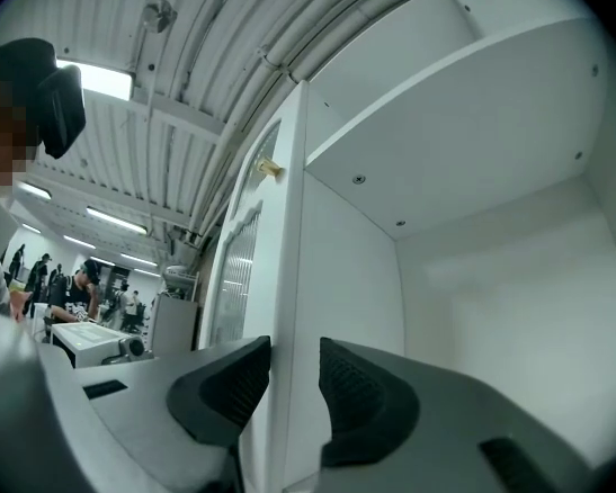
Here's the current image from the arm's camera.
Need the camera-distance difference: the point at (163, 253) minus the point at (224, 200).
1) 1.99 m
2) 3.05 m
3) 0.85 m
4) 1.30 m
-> 1
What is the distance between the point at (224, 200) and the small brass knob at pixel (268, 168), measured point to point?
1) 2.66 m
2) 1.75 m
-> 2
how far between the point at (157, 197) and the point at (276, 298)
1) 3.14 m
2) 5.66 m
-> 1
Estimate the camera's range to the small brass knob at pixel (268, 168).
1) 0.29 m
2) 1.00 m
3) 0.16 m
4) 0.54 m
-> 3
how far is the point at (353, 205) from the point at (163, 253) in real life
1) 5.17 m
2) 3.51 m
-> 1
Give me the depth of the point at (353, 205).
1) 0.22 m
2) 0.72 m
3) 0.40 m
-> 1
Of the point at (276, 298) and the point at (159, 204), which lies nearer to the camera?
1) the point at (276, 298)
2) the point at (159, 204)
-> 1
